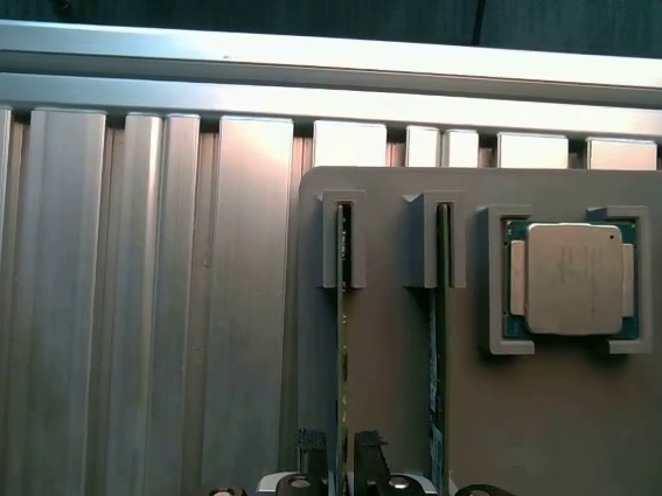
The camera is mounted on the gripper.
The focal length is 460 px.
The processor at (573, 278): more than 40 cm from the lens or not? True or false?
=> false
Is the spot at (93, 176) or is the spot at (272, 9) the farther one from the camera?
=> The spot at (272, 9) is the farther one.
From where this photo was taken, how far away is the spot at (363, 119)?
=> The depth is 20.1 cm.
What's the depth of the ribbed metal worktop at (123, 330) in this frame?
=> Somewhere near 18.9 cm.
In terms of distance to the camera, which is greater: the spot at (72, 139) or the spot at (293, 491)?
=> The spot at (72, 139) is deeper.
